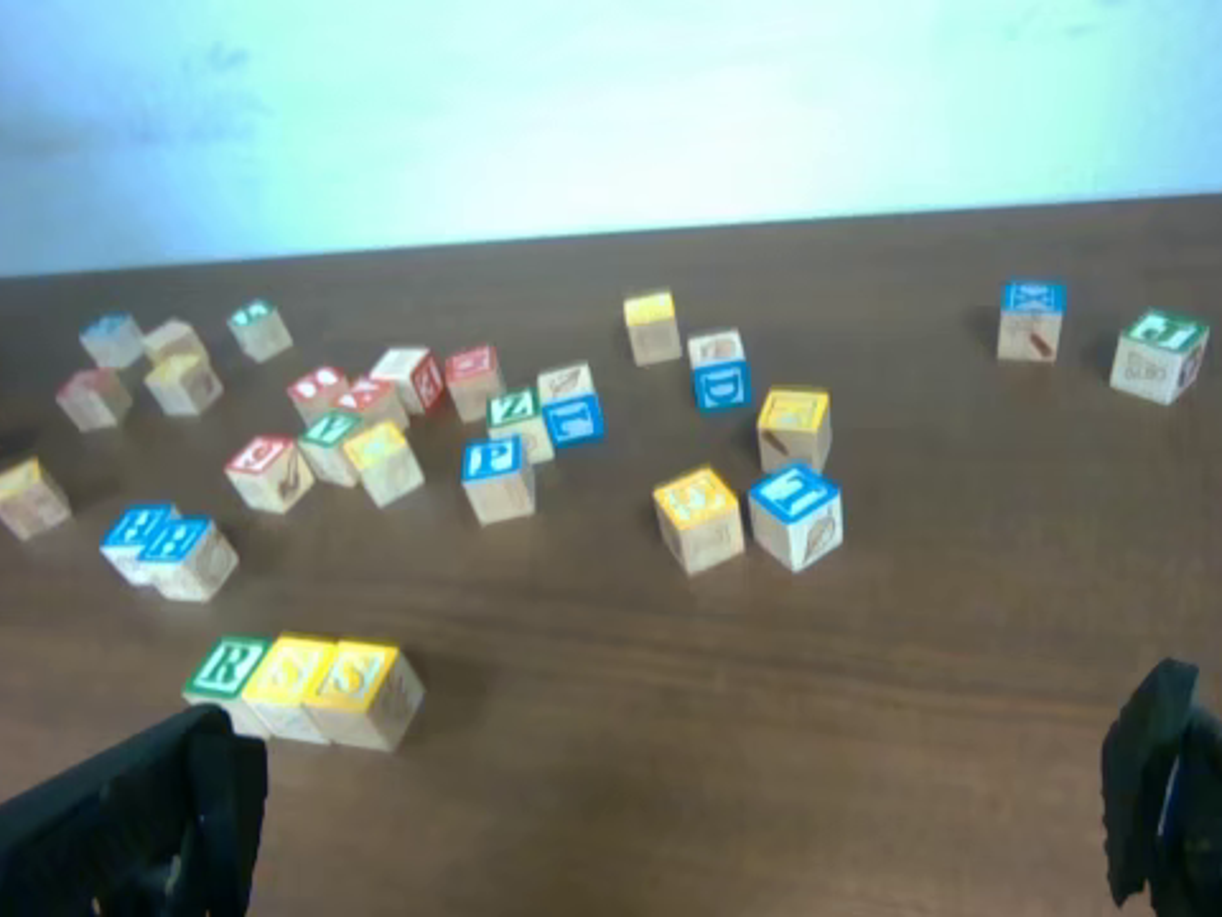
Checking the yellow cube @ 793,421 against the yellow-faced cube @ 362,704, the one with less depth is the yellow-faced cube.
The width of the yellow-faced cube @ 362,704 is 3.9 cm.
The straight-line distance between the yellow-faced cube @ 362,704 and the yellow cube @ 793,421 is 23.2 cm.
